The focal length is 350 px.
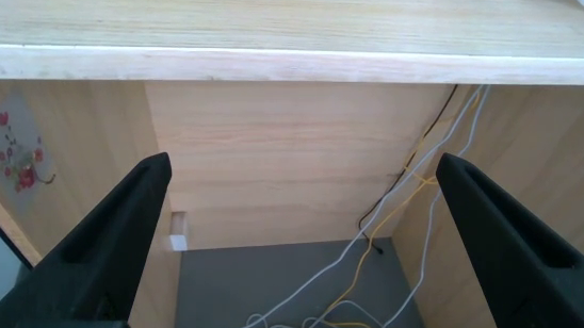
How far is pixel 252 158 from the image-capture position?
86.3cm

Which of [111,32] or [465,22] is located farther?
[465,22]

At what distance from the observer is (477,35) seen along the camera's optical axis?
219 mm

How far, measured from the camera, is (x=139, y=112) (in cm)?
62.2

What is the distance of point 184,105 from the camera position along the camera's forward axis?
722 mm

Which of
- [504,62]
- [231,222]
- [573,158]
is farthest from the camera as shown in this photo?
[231,222]

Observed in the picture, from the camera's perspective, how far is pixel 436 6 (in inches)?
9.36

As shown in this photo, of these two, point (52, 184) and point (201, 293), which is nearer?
point (52, 184)

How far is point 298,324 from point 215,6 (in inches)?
37.97

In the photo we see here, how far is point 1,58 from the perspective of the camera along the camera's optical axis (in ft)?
0.569

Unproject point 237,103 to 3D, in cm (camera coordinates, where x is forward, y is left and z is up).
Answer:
(74.4, 11.8, 12.5)

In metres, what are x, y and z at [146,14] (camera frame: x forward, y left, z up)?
(0.199, 0.083, 0.085)

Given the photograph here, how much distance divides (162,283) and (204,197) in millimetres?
238

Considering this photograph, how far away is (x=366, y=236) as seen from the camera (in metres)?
1.195

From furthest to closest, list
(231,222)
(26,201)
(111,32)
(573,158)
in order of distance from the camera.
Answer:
(231,222), (573,158), (26,201), (111,32)

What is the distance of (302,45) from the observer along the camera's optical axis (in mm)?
194

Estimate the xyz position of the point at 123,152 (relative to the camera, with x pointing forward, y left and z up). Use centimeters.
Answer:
(52.7, 25.9, 1.6)

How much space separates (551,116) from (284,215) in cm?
67.8

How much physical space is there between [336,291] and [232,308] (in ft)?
1.037

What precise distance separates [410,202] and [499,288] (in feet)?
3.391

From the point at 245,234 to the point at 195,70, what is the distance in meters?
0.945

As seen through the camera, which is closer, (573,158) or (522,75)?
(522,75)

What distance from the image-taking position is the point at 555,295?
0.258 ft
